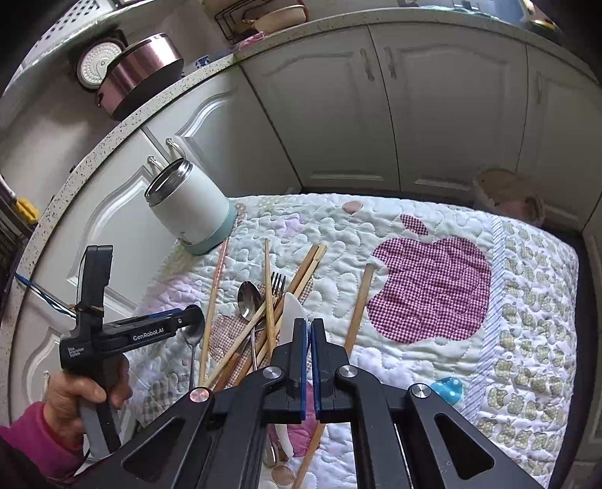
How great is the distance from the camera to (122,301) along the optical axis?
0.435m

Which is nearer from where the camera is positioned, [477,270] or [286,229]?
[477,270]

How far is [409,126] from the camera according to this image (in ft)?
2.059

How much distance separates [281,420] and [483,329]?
184 mm

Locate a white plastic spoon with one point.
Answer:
[291, 316]

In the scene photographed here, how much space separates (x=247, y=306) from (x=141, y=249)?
0.420 m

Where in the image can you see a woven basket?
(507, 195)

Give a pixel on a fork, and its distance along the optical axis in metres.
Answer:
[277, 282], 0.246 metres

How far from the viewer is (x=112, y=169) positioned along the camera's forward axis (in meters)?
0.381

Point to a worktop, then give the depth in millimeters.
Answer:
(187,82), 472 millimeters

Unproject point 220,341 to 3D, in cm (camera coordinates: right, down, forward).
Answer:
(-9.0, 10.6, 23.1)

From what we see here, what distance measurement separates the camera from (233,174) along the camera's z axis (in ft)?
2.380

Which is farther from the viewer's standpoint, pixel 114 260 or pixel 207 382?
pixel 114 260

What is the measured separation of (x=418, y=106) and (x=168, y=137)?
28.11 inches

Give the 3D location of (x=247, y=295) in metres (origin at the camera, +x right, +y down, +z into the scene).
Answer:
(-0.057, 0.054, 0.240)

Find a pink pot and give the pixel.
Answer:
(142, 71)

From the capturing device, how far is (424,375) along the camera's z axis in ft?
0.477

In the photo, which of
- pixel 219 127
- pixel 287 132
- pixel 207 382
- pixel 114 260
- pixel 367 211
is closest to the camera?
pixel 207 382

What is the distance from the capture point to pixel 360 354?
0.587ft

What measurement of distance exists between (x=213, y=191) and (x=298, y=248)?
0.156 meters

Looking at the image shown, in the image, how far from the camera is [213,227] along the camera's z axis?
1.053ft

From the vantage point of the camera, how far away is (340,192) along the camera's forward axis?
40.85 inches
